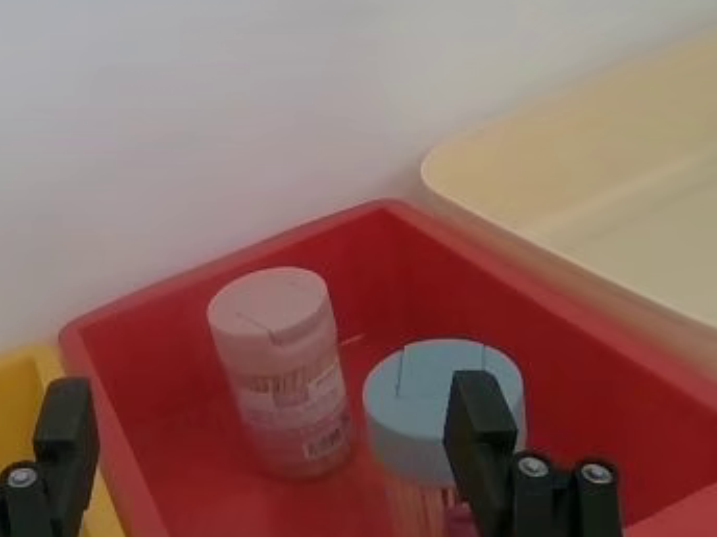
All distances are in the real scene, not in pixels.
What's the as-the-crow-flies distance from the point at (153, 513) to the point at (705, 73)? 17.2in.
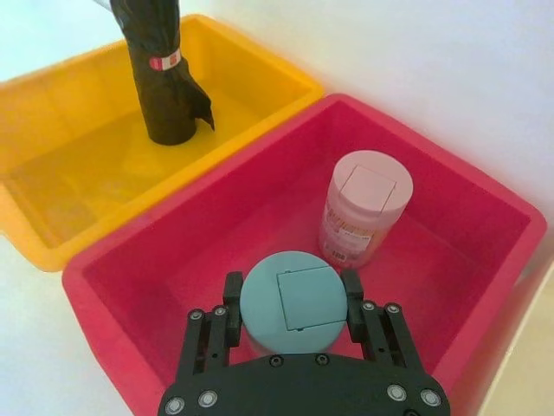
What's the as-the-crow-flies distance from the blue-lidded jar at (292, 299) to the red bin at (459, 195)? 6.6in.
